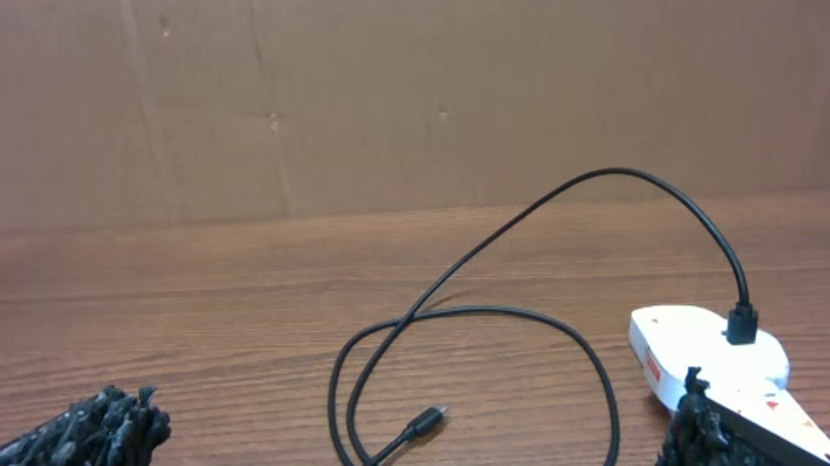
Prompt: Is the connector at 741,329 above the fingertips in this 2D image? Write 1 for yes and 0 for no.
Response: 1

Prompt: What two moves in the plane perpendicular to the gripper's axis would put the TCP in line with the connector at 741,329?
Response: right: 17.5 centimetres and down: 9.9 centimetres

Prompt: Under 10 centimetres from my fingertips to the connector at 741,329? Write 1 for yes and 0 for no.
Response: 0

